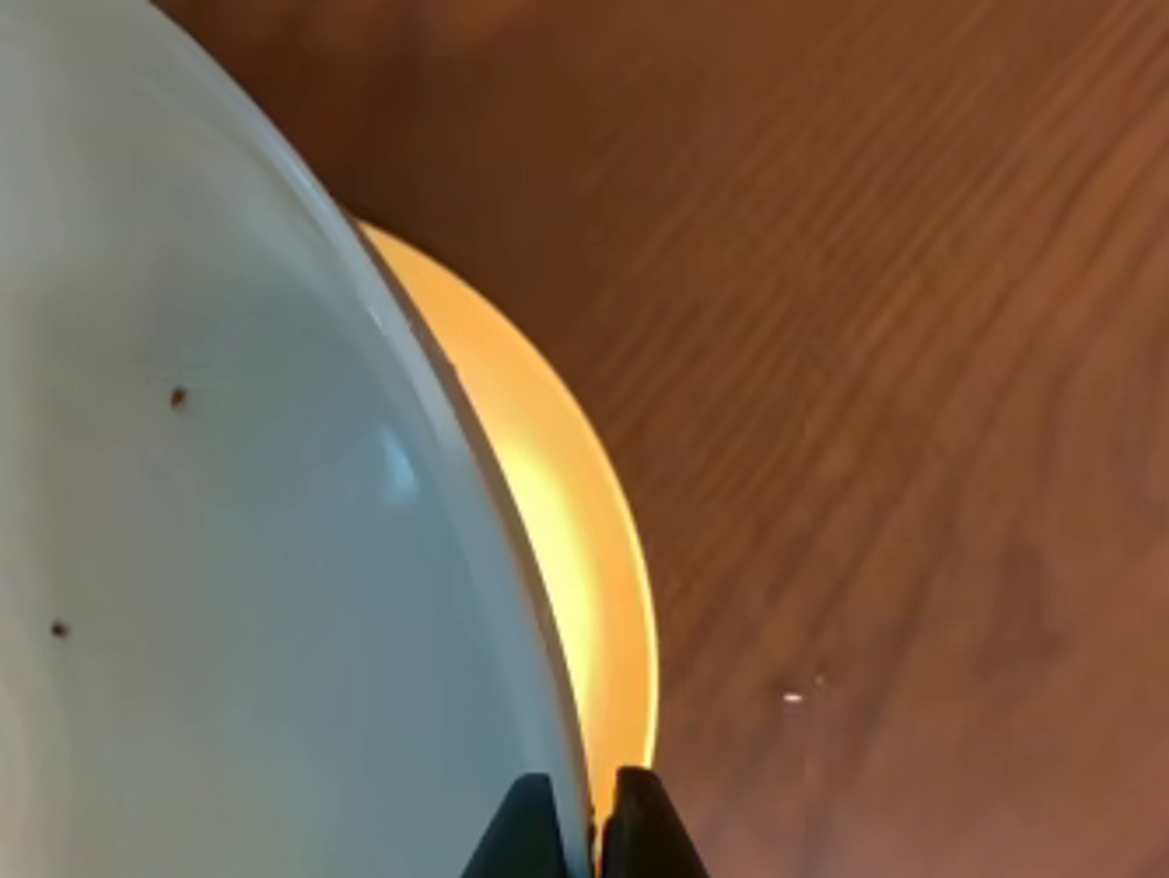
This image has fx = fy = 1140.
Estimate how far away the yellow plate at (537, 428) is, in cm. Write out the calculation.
True size: about 9.5 cm
Edge pixels: (463, 284), (649, 752)
Apparent size = sqrt((649 - 463)^2 + (752 - 284)^2) = 504 px
Depth = focal length * true size / apparent size = 1140 * 9.5 / 504 = 21.5 cm
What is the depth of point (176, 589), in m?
0.137
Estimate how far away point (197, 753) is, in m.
0.139
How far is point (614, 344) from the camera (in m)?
0.239
